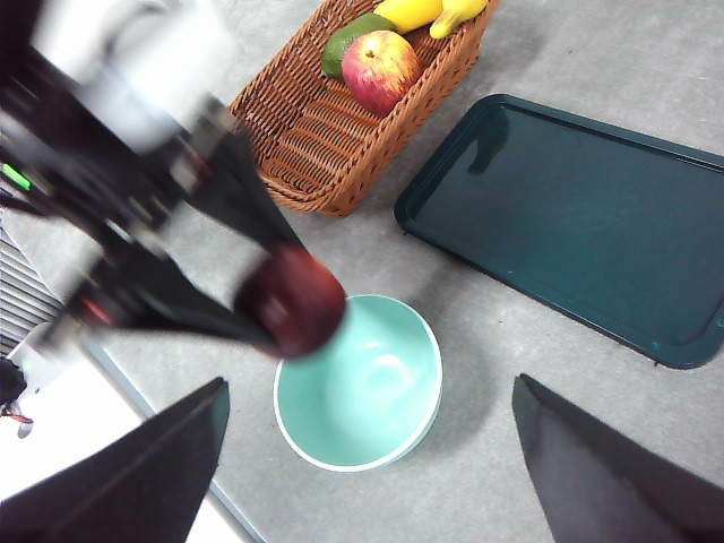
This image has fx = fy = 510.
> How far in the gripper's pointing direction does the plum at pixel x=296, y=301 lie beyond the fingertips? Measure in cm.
10.6cm
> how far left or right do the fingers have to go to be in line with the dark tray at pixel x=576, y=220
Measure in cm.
right 15.9cm
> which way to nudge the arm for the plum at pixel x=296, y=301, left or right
left
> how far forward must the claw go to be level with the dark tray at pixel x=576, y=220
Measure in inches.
11.0in
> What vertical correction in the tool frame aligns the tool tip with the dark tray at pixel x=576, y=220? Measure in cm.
down 3.5cm
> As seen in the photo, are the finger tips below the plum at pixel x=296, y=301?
yes
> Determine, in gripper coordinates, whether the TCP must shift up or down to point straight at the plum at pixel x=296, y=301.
down
